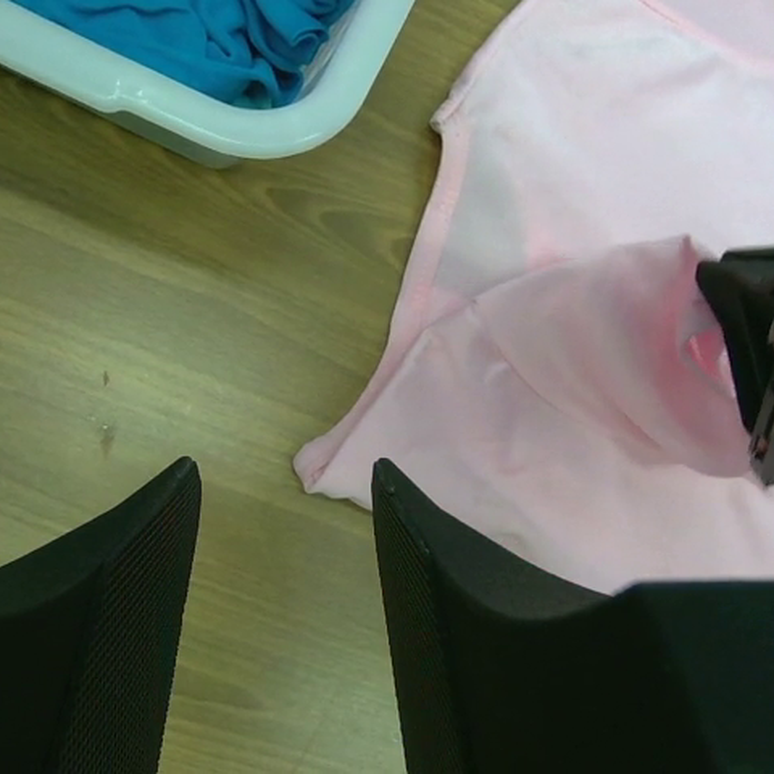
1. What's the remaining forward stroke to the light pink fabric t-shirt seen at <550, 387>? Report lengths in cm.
Roughly 11.1 centimetres.
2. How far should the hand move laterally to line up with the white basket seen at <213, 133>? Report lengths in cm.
2.1 centimetres to the left.
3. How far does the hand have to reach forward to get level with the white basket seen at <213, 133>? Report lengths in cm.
Roughly 9.0 centimetres.
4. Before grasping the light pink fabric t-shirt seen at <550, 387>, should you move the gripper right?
Yes.
